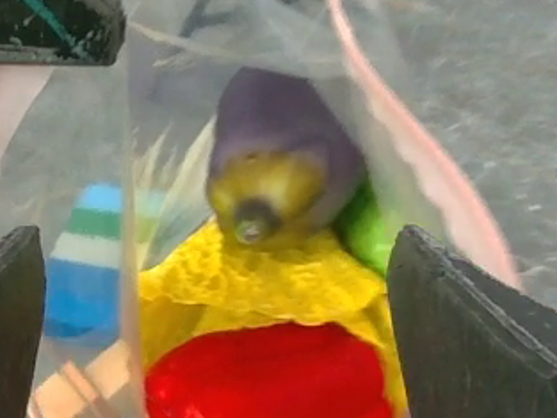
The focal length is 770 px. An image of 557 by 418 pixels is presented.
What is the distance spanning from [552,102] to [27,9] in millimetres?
415

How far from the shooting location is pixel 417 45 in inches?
21.96

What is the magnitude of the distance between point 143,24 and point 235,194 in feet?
0.33

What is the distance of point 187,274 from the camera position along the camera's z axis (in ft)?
0.96

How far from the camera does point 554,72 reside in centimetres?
51.9

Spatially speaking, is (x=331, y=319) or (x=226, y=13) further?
(x=331, y=319)

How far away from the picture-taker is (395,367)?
0.30m

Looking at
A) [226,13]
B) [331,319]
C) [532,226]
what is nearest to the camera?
[226,13]

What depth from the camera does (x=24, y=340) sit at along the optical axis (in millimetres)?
130

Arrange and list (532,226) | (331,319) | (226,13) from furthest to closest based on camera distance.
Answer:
(532,226), (331,319), (226,13)

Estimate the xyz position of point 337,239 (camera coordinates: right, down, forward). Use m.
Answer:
(0.023, 0.011, 0.307)

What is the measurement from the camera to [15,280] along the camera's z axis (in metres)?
0.12

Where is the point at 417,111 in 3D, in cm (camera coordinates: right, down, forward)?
(9.2, -6.6, 52.0)

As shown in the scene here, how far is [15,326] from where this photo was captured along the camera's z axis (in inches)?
4.93

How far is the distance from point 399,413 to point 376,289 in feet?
0.16

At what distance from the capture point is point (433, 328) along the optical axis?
0.397 feet

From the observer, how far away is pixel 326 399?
11.08 inches

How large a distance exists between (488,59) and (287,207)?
31.8cm

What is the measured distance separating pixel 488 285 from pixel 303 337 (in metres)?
0.18

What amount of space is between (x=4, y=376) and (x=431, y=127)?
42.2 centimetres

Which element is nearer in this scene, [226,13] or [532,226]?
[226,13]

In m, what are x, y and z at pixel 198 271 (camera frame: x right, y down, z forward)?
(-0.031, 0.023, 0.293)
